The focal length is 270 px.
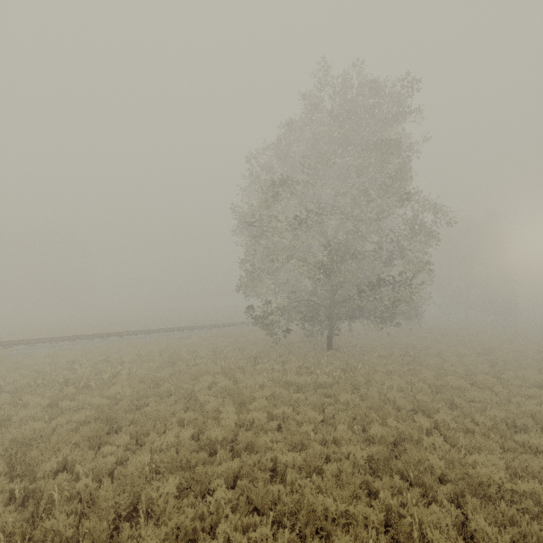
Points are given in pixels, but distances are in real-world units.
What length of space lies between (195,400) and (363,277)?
59.6ft

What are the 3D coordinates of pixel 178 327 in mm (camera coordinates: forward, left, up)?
(27875, 9538, -5706)

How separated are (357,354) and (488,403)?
7387 mm

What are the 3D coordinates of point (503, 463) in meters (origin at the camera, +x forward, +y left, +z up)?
(6.25, -5.35, -4.43)

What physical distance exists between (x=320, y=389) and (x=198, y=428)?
532 centimetres

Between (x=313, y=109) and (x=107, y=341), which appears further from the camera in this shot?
(x=107, y=341)

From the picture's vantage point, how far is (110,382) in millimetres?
12297

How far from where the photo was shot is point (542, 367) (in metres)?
15.3

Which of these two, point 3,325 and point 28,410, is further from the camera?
point 3,325

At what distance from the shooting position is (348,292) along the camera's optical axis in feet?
69.3

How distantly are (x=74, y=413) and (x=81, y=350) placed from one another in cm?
976

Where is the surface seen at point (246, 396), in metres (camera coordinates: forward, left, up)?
(9.98, 0.92, -4.60)

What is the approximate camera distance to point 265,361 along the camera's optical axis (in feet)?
51.2

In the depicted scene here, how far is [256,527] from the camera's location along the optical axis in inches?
192

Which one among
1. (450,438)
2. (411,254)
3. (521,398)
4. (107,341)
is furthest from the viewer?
(107,341)

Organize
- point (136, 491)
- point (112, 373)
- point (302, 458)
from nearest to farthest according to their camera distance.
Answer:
point (136, 491) → point (302, 458) → point (112, 373)

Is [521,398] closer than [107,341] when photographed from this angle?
Yes

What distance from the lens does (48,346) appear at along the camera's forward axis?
18.4 metres

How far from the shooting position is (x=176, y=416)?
28.5 feet
